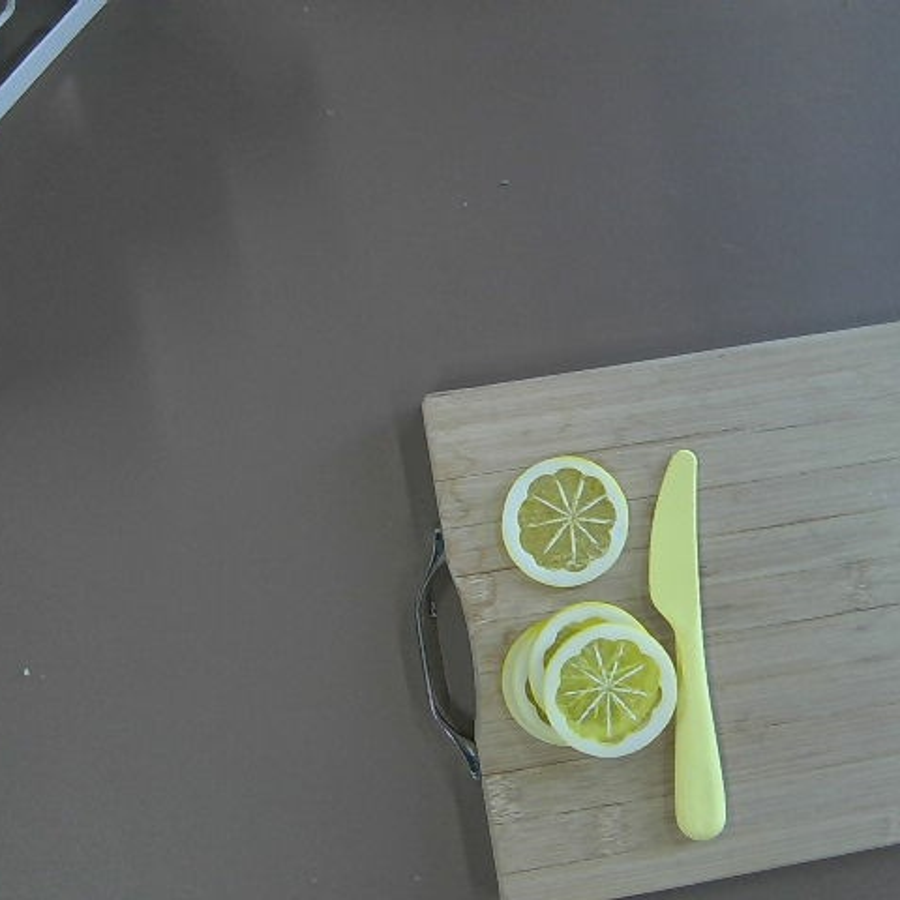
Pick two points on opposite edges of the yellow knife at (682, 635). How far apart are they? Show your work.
True size ≈ 16.6 cm
Endpoints: (668, 465), (699, 838)
Size in pixels = √((699 - 668)² + (838 - 465)²) = 374 px
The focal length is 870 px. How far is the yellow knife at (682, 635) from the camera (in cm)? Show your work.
Distance = focal length · true size / size in pixels = 870 · 16.6 / 374 = 38.6 cm
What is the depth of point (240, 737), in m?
0.398
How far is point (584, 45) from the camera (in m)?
0.429
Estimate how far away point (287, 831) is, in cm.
39.6
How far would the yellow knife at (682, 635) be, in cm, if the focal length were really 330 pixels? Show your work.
Distance = focal length · true size / size in pixels = 330 · 16.6 / 374 = 14.6 cm
